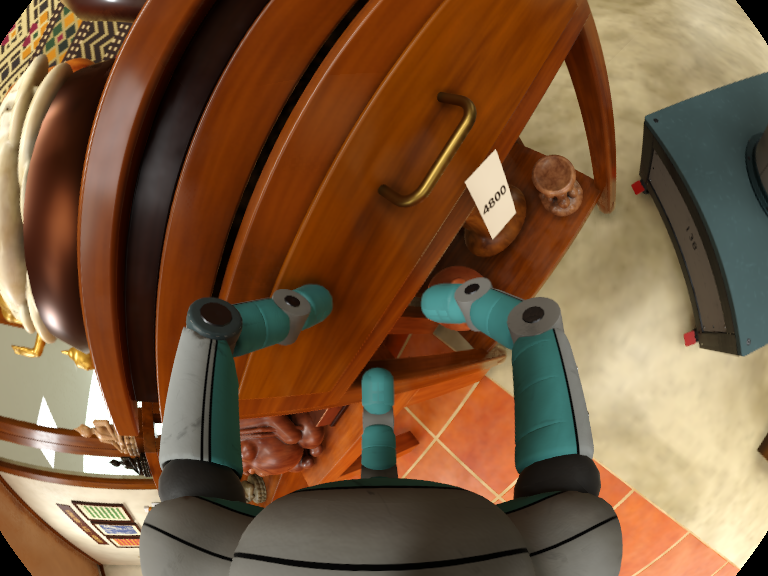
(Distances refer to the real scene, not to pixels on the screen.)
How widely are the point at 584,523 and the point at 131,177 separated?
7.35 inches

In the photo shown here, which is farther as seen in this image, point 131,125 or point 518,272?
point 518,272

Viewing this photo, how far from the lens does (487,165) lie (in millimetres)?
123

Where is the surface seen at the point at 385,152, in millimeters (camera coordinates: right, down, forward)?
(1, -66, 123)

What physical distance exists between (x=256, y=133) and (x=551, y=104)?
1.019 metres

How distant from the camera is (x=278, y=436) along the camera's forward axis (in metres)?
0.500

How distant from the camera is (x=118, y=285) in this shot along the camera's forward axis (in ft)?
0.325

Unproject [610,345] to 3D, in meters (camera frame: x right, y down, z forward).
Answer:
(0.583, 0.148, 0.525)

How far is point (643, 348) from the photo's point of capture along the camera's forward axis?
45.6 cm

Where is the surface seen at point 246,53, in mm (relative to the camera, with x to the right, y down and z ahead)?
(-59, -100, 76)

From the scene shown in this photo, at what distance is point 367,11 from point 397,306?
19.5 cm

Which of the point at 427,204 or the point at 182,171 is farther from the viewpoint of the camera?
the point at 427,204

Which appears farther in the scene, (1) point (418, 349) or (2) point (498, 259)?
(1) point (418, 349)

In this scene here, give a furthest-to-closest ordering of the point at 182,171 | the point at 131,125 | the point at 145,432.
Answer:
the point at 145,432 > the point at 182,171 > the point at 131,125

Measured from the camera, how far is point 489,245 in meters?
0.619

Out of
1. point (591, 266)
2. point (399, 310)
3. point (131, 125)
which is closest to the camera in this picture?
point (131, 125)

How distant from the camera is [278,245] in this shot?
0.419ft

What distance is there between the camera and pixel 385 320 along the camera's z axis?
0.719ft

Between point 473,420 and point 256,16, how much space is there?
94.8 centimetres

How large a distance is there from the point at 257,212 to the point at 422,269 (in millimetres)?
127

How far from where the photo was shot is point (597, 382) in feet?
1.747

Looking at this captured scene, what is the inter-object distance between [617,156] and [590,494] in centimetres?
90.9

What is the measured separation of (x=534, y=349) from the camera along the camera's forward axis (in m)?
0.077
